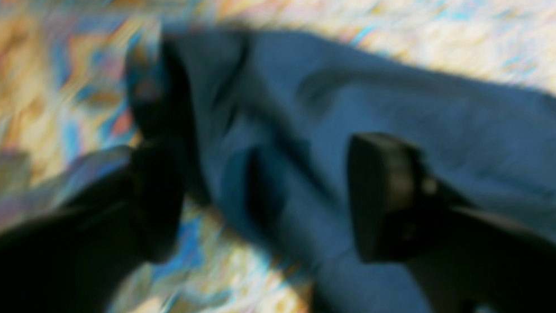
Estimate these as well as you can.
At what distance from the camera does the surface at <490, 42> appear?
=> Estimated at 29.8 centimeters.
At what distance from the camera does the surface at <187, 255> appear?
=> Estimated at 16.9 centimeters.
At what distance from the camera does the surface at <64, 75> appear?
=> Estimated at 15.5 centimeters.
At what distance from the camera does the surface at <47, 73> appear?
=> Estimated at 15.2 centimeters.
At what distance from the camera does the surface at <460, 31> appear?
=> Estimated at 28.2 centimeters.
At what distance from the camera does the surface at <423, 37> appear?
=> Estimated at 26.2 centimeters.
